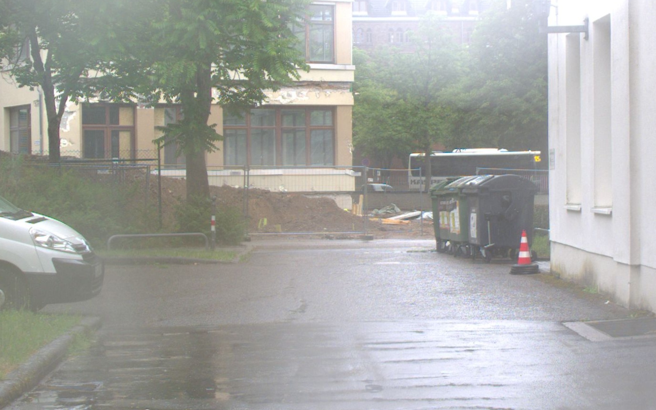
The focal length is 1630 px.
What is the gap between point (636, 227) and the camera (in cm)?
1766

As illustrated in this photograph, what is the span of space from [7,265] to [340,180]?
161 feet

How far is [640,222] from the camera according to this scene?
1733 centimetres

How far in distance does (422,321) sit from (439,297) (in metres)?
3.19

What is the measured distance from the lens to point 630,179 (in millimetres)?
17866

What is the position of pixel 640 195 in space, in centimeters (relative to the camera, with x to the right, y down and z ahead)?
(332, -10, 1741)

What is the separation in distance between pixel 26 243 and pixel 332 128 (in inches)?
1948

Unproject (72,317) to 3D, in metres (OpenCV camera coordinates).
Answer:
(-2.55, 1.12, 16.26)

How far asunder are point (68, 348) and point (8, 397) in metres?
2.71

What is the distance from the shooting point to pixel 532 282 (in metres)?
22.1

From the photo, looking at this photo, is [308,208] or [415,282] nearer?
[415,282]

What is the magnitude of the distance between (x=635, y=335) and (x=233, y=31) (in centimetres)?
1820

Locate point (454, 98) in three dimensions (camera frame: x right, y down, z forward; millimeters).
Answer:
(5916, -4915, 76112)

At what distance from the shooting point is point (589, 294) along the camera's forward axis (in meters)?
20.1

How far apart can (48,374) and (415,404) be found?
10.3 feet

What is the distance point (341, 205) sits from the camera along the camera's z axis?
54.5 meters

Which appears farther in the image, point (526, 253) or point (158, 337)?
point (526, 253)

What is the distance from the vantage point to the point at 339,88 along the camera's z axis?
6639 centimetres

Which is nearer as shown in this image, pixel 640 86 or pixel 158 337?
pixel 158 337

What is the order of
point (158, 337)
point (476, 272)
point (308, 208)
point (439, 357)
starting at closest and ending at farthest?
1. point (439, 357)
2. point (158, 337)
3. point (476, 272)
4. point (308, 208)

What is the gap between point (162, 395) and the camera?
12.2 meters

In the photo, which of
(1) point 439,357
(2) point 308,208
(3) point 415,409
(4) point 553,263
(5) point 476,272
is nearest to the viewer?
(3) point 415,409

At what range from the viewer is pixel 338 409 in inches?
444
